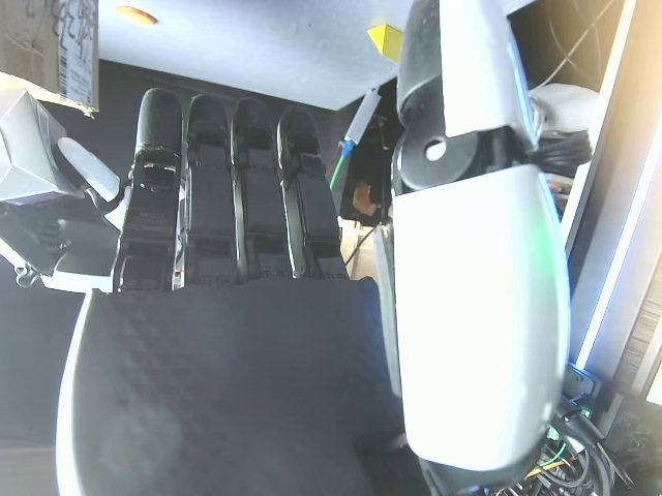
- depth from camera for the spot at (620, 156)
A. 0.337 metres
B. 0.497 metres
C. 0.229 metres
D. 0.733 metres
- A.
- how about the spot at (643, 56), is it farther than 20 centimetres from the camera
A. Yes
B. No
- A.
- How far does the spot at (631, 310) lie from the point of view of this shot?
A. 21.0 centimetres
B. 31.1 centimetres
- B.
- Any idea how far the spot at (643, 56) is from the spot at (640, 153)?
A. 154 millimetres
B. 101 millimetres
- B.
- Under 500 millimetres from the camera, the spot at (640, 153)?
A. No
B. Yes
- B.
